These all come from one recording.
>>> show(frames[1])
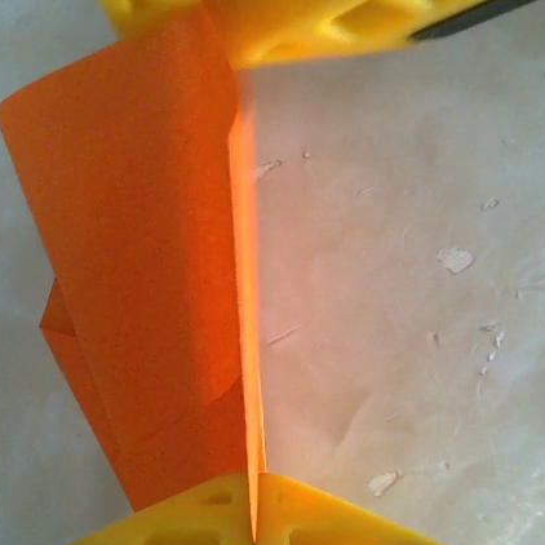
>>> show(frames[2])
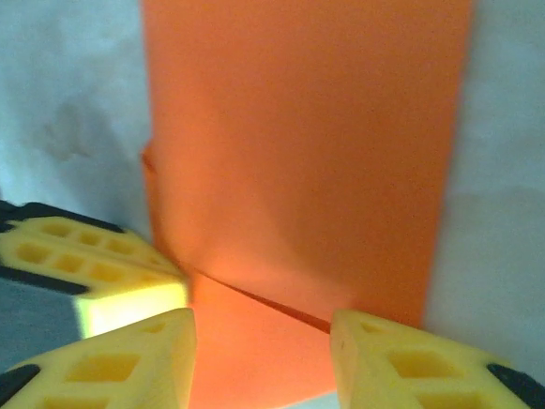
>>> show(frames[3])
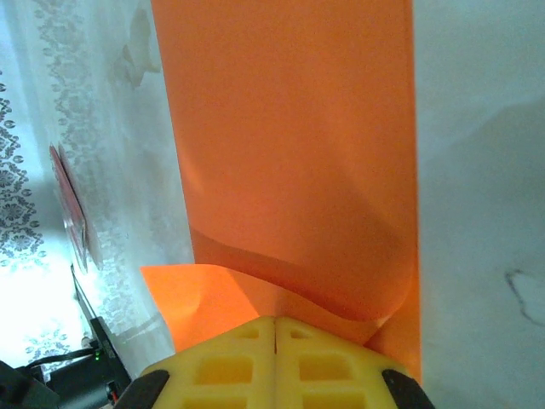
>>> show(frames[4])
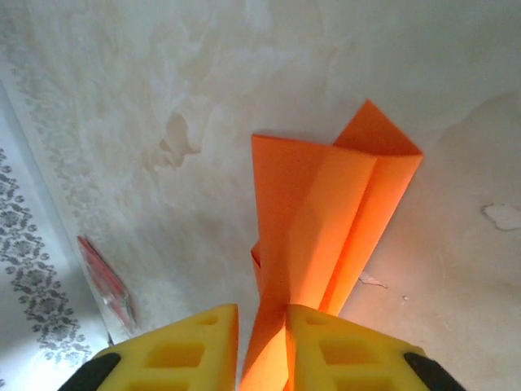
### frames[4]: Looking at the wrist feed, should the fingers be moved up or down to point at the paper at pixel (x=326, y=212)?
up

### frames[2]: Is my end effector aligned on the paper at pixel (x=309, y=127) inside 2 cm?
no

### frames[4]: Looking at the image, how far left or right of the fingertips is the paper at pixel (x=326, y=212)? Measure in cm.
2.1 cm to the right

